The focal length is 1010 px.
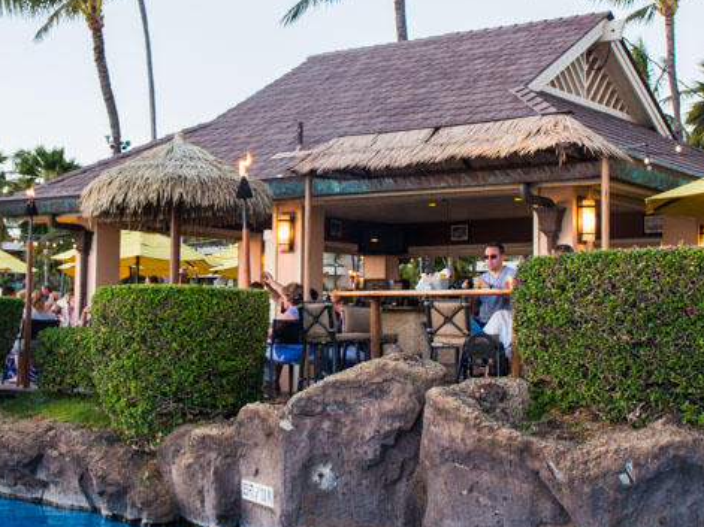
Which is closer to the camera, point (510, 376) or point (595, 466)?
point (595, 466)

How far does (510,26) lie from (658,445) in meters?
10.5

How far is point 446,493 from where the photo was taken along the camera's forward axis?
8.24 meters

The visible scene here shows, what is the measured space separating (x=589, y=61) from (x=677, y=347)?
9068 millimetres

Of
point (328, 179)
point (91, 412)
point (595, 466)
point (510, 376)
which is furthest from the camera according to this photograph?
point (328, 179)

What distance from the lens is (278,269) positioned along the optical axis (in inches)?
578

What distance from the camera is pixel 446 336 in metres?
10.1

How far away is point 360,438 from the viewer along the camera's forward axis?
863cm

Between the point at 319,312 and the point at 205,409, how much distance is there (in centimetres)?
153

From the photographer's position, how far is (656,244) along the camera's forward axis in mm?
16565

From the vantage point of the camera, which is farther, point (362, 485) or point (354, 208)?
point (354, 208)

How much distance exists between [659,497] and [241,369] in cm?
425

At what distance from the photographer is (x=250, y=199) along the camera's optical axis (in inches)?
453

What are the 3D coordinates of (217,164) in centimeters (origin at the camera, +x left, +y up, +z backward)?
(156, 114, -1163)

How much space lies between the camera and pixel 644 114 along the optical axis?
1695 cm

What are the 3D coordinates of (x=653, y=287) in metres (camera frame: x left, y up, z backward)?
(-2.27, -0.18, -7.86)

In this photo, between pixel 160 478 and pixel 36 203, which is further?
pixel 36 203

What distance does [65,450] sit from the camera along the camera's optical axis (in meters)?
10.6

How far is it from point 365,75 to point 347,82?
328 millimetres

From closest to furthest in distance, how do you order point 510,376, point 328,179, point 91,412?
point 510,376 → point 91,412 → point 328,179

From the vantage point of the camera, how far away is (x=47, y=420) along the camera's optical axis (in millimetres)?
11038

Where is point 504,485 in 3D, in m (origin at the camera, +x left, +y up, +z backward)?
(-1.15, -1.69, -7.92)

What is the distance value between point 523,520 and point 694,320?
77.1 inches
